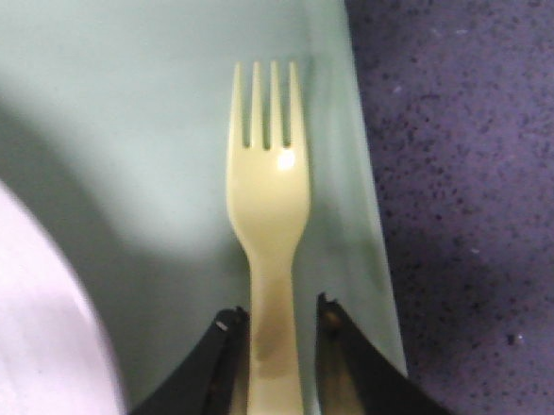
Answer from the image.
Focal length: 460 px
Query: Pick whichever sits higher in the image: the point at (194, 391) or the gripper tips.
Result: The gripper tips
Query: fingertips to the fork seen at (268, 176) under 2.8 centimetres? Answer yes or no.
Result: No
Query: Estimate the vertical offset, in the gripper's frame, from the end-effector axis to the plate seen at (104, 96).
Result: Up by 5.5 centimetres
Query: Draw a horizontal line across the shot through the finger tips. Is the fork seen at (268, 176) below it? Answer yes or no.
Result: No
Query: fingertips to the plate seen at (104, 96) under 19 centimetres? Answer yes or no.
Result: Yes
